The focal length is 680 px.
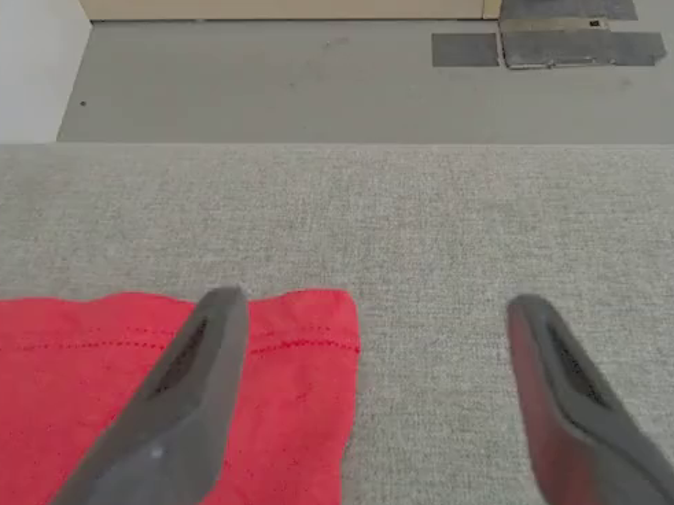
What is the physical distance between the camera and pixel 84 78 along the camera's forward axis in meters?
0.789

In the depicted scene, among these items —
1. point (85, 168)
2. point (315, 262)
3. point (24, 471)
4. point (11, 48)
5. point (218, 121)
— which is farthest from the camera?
point (218, 121)

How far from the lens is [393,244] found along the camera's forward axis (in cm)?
22.6

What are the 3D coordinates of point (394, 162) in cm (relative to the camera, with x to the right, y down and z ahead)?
(2.2, -3.4, 25.4)

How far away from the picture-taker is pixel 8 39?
2.137 feet

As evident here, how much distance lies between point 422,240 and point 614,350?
0.069 m

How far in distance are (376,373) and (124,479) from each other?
0.130 meters

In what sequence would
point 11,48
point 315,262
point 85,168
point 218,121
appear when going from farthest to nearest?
point 218,121 → point 11,48 → point 85,168 → point 315,262

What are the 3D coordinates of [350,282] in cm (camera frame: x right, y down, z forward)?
(0.5, 1.0, 21.9)

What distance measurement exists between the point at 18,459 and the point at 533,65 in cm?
67.2

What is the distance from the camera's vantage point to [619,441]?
7.8cm

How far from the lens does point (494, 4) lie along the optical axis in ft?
2.431

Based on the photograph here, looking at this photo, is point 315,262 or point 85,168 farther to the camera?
point 85,168

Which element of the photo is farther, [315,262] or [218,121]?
[218,121]

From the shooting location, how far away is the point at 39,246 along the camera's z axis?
236 mm

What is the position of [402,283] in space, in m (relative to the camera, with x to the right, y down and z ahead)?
(0.022, 0.010, 0.217)

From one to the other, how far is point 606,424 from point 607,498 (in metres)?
0.010

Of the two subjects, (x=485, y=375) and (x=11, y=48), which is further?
(x=11, y=48)

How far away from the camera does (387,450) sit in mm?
187

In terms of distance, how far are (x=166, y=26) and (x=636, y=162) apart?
689 mm

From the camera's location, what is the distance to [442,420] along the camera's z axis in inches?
7.51

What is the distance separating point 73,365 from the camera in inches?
8.09

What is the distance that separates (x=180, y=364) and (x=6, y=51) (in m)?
0.660
